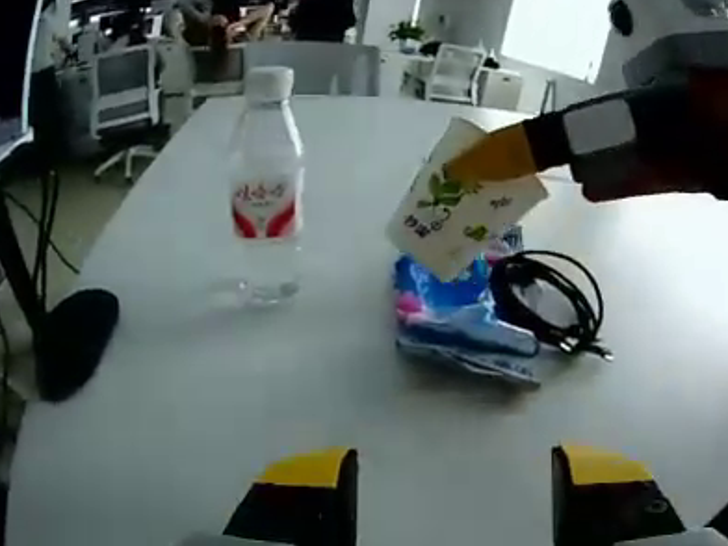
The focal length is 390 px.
> does the point at (233, 504) exceed 0.24 feet in distance from the camera
yes
> Report the depth value at the point at (587, 13).
about 8.8 feet
> Of the two, the point at (257, 25) and the point at (390, 84), which is closest to the camera?
the point at (257, 25)
> From where the camera stands, is the point at (236, 504) or the point at (558, 69) closer?
the point at (236, 504)
> What's the depth of the point at (288, 127) in this frame?
about 0.8 feet
> Please give distance of the point at (233, 504) from the point at (257, 25).
about 8.5 feet
